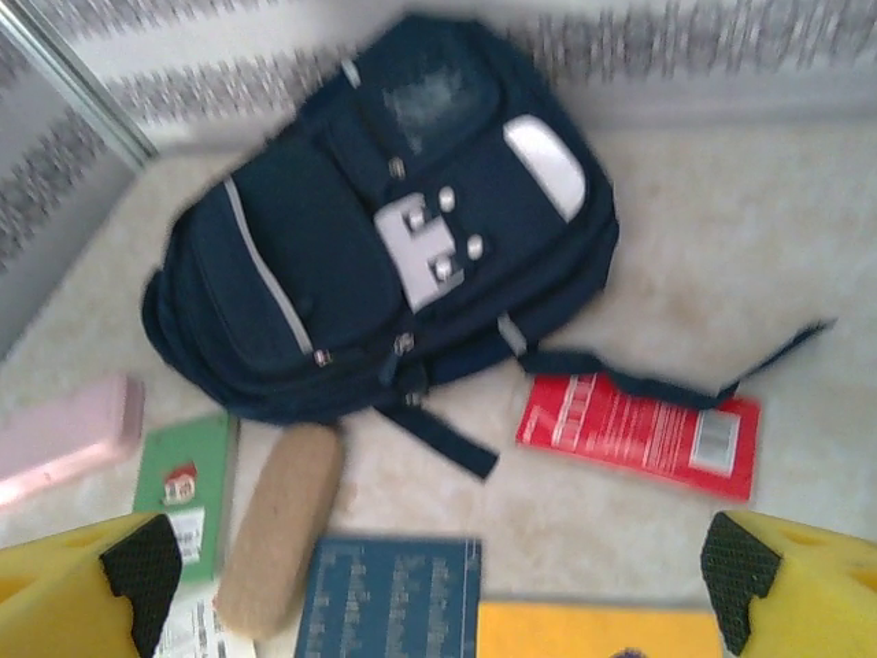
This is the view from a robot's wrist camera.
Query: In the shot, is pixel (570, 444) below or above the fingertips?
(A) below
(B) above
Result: (B)
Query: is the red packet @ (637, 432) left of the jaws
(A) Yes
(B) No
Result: (B)
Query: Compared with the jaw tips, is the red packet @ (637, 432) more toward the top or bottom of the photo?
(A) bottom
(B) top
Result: (B)
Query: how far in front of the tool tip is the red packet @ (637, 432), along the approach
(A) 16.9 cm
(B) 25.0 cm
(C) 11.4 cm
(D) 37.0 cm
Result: (B)
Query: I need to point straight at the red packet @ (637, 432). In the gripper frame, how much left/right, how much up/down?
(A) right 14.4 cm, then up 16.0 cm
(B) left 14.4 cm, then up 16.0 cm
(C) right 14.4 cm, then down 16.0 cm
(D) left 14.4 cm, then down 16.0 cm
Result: (C)
